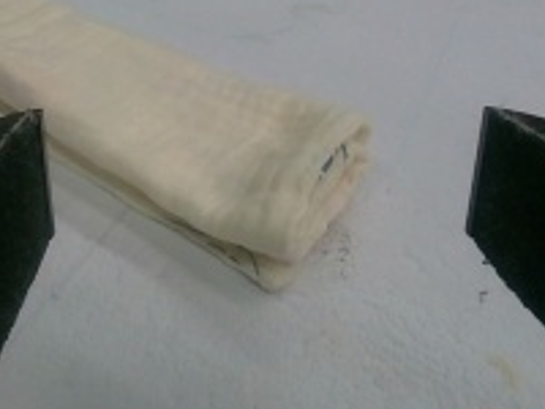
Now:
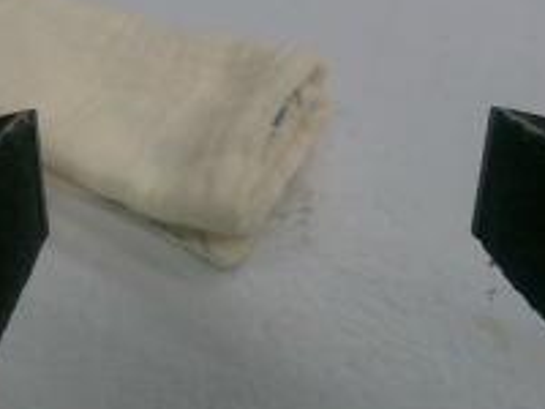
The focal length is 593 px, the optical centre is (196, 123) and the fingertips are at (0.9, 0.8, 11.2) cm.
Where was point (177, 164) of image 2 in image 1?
[235, 193]
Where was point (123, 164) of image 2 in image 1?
[189, 189]
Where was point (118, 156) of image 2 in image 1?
[185, 182]
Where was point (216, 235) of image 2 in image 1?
[266, 259]
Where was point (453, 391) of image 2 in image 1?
out of view
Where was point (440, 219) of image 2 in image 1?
[461, 271]
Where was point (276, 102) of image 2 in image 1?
[326, 151]
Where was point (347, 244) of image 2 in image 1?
[379, 282]
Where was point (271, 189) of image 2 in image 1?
[315, 225]
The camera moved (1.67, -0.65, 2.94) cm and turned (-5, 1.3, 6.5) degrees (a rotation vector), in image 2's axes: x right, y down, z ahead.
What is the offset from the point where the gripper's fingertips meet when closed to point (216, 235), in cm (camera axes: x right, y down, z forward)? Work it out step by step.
In image 1: (266, 259)
Lens distortion: small
Without the rotation = (266, 259) rotated by (5, -1.3, -6.5) degrees = (263, 197)
Shift in x = 263 - 216 = 47 px
Pixels from centre = 263 - 196 = 67 px
Depth = (focal length × move right - pixels from centre × move ahead) / shift = (593 × 1.67 - 67 × 2.94) / 47 = (990.31 - 196.98) / 47 = 793.33 / 47 = 16.9 cm
Right of the camera = (x - centre x) × depth / focal length = (216 - 196) × 16.9 / 593 = 0.6 cm
Down from the camera = (y - centre y) × depth / focal length = (235 - 123) × 16.9 / 593 = 3.2 cm
Offset = (right, down, depth) - fingertips = (0.6, 3.2, 16.9) - (0.9, 0.8, 11.2) = (-0.3, 2.4, 5.7) cm
Between the fingers? no
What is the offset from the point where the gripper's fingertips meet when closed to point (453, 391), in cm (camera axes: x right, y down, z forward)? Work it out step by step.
In image 1: out of view, so can't triangulate
Depth by eye ≈ 13.9 cm
Right of the camera = (x - centre x) × depth / focal length = (453 - 196) × 13.9 / 593 = 6.0 cm
Down from the camera = (y - centre y) × depth / focal length = (391 - 123) × 13.9 / 593 = 6.3 cm
Offset = (right, down, depth) - fingertips = (6.0, 6.3, 13.9) - (0.9, 0.8, 11.2) = (5.1, 5.5, 2.7) cm
Between the fingers? no
